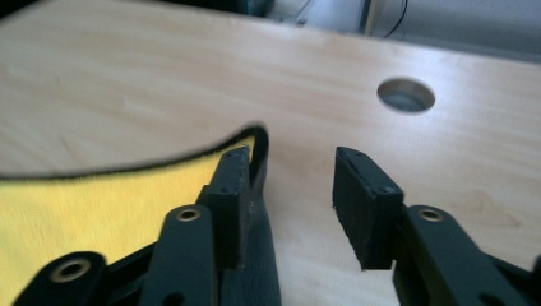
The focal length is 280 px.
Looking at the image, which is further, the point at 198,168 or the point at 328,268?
the point at 198,168

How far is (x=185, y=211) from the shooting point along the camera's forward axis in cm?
7.2

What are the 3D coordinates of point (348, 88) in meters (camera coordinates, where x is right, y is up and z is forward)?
(0.076, 0.062, 0.263)

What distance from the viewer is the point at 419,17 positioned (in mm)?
1323

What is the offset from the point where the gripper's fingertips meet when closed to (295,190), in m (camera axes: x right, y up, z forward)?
(0.010, -0.018, 0.088)

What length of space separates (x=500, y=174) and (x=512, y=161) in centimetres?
1.7

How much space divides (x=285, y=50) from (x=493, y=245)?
9.92 inches

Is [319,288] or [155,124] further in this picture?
[155,124]

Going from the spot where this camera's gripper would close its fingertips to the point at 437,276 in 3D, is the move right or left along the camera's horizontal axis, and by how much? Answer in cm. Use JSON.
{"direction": "right", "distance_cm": 2.3}

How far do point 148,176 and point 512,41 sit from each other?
164.2cm

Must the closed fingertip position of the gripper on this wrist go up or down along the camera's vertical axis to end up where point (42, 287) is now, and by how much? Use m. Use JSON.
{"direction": "down", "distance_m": 0.017}

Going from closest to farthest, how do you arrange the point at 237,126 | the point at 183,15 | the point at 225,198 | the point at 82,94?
the point at 225,198 < the point at 237,126 < the point at 82,94 < the point at 183,15

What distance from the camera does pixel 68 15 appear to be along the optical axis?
41.1 centimetres

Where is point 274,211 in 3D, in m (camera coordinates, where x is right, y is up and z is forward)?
(0.004, -0.040, 0.191)

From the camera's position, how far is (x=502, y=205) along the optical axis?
0.18 metres

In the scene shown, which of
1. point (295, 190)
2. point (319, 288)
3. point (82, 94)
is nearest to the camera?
point (319, 288)

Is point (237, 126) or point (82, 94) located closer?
point (237, 126)

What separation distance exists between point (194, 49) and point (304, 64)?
132 mm

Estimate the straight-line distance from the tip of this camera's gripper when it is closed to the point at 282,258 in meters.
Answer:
0.08

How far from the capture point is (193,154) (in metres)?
0.23

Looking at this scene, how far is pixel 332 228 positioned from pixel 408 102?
0.15 m

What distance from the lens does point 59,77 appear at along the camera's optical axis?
1.026 feet

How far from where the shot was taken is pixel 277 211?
7.53 inches

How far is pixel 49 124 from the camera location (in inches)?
10.43

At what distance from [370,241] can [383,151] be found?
155 mm

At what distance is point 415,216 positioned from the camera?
0.227 ft

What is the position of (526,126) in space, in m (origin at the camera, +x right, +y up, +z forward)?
(0.204, 0.021, 0.219)
